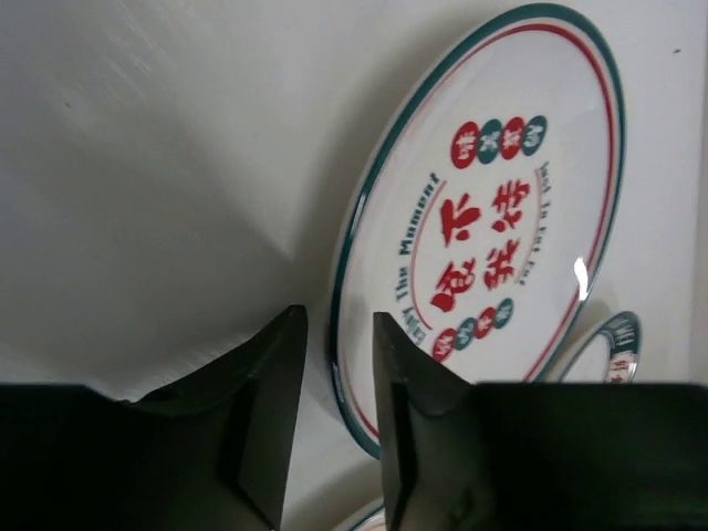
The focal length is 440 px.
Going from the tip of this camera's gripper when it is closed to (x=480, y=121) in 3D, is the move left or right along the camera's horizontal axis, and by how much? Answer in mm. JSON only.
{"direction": "right", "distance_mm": 56}

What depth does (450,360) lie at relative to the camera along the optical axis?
8.69 inches

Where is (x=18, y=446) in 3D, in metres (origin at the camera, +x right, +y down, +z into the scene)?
(-0.024, 0.013, 0.031)

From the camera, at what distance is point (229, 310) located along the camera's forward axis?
0.13 metres

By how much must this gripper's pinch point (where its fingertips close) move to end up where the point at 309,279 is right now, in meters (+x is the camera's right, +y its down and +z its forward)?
(-0.009, -0.013, -0.002)

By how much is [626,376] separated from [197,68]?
445mm

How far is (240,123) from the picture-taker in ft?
0.38

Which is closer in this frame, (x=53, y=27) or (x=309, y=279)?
(x=53, y=27)

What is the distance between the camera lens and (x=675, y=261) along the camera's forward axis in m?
0.46

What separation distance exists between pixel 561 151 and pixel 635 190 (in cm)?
14.4

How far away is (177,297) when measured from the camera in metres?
0.12

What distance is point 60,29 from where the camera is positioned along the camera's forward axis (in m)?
0.09

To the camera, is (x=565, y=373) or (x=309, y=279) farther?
(x=565, y=373)

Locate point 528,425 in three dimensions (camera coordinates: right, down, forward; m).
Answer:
(0.013, 0.012, 0.032)

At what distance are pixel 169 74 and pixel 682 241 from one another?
20.64 inches

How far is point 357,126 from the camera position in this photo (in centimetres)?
13.9

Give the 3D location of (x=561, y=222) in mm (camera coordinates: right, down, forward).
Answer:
(119, -27, 249)

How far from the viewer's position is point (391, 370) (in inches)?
3.65

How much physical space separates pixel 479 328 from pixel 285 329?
0.454 ft

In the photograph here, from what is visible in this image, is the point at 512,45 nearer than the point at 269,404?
No

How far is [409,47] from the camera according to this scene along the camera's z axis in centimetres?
14.2

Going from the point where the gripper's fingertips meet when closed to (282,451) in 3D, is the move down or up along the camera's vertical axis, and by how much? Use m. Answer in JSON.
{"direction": "down", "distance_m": 0.028}

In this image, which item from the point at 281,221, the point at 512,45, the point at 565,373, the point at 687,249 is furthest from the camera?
the point at 687,249

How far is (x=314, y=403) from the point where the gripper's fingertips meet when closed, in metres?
0.04

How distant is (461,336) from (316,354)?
0.09 meters

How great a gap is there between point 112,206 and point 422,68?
108mm

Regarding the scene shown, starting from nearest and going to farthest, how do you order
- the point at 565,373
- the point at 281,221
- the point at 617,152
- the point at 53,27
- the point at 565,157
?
the point at 53,27
the point at 281,221
the point at 565,157
the point at 617,152
the point at 565,373
